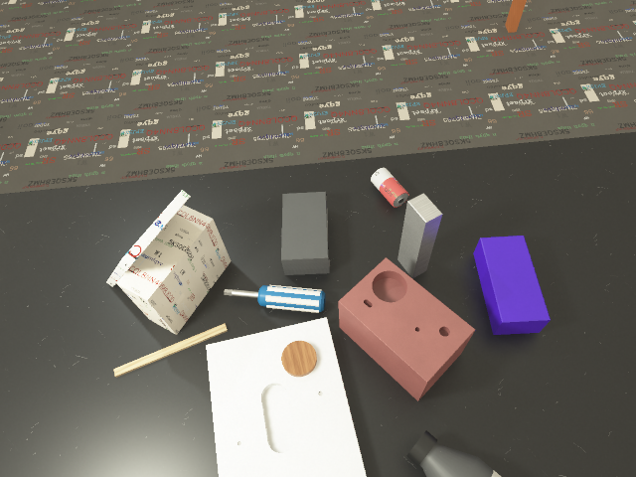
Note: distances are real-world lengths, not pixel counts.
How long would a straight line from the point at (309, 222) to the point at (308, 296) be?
Roughly 9.3 cm
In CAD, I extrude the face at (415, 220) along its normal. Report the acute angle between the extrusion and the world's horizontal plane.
Roughly 1 deg
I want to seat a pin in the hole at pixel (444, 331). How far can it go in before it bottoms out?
Roughly 0.8 cm
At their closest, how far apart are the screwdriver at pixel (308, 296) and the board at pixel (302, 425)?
Roughly 1.0 cm
